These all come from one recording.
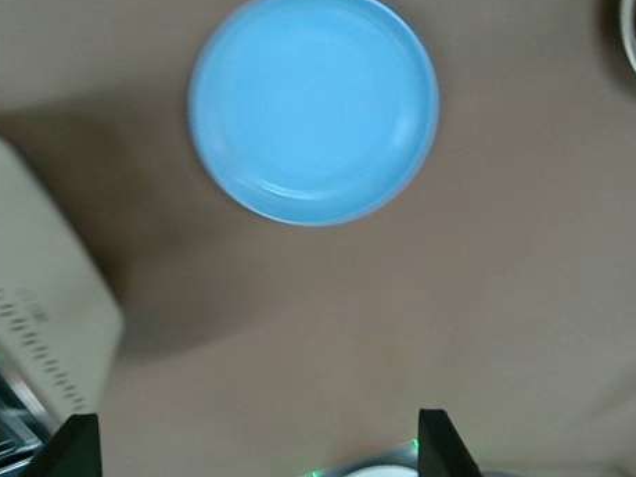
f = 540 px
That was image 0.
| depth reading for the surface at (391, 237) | 52.8 cm |
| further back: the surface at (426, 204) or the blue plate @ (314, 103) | the surface at (426, 204) |
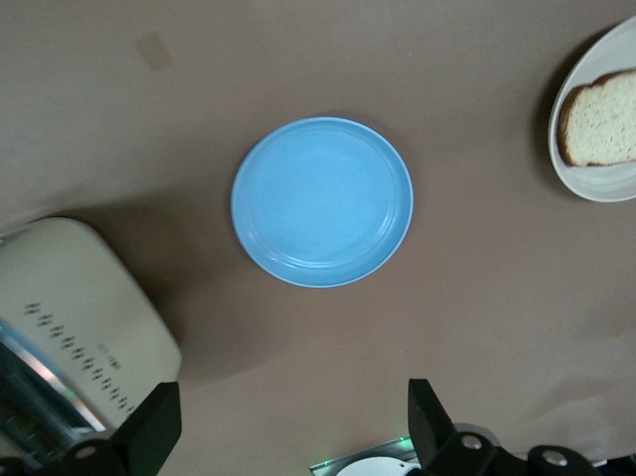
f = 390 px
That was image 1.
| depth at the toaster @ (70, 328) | 33.1 cm |
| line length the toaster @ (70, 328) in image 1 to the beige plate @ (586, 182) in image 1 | 56.3 cm |
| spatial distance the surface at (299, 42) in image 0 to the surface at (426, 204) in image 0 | 19.4 cm |
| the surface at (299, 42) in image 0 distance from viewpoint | 42.0 cm |
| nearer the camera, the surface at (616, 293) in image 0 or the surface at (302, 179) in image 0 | the surface at (302, 179) in image 0 |
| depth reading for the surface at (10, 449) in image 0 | 36.6 cm |
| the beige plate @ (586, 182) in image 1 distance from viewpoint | 45.0 cm |
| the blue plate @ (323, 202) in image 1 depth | 43.7 cm |
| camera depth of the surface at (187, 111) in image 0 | 44.6 cm |
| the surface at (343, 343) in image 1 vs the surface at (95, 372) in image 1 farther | the surface at (343, 343) in image 1 |
